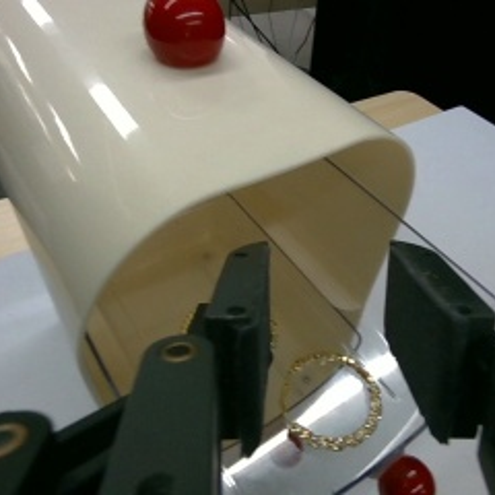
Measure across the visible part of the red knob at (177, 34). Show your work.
Real span ≈ 2.3 cm
Edge pixels: (147, 34), (223, 34)
Apparent span = 223 - 147 = 76 px
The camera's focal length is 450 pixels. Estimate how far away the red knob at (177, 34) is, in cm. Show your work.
Distance from the camera = focal length * real span / apparent span = 450 * 2.3 / 76 = 13.6 cm
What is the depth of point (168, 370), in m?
0.07
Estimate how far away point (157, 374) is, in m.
0.07
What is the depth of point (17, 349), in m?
0.30
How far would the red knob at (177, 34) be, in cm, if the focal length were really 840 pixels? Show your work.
Distance from the camera = focal length * real span / apparent span = 840 * 2.3 / 76 = 25.4 cm
